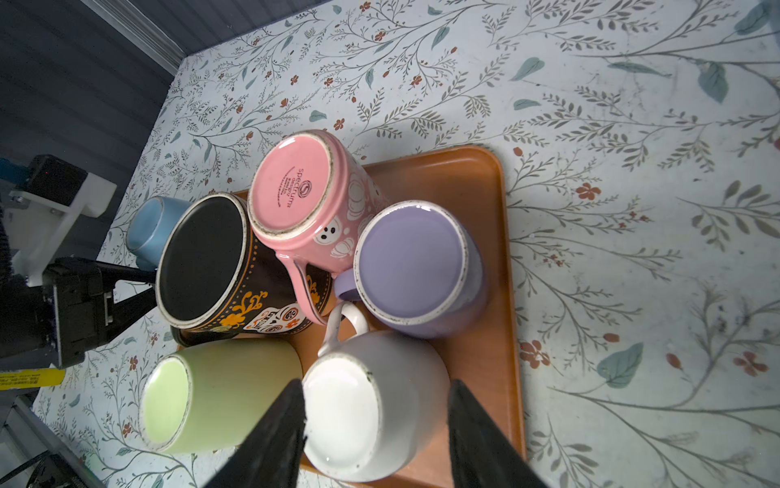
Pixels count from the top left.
which direction does the blue mug seen at column 155, row 219 need to be dragged to reach the white mug seen at column 378, row 378, right or left?
A: left
B: right
B: right
In the image, does the white mug seen at column 378, row 378 appear up or down from the blue mug seen at column 155, row 219?
A: up
B: down
B: down
Imagine someone sliding the blue mug seen at column 155, row 219 over to the purple mug seen at column 415, row 277. Right or left, in the image?
A: right
B: left
A: right
Measured from the camera, is the blue mug seen at column 155, row 219 closer or farther than the white mug seen at column 378, row 378?
A: farther
B: closer
A: farther
To get the white mug seen at column 378, row 378 onto the purple mug seen at column 415, row 277, is the required image direction down or up?
A: up
B: down
A: up
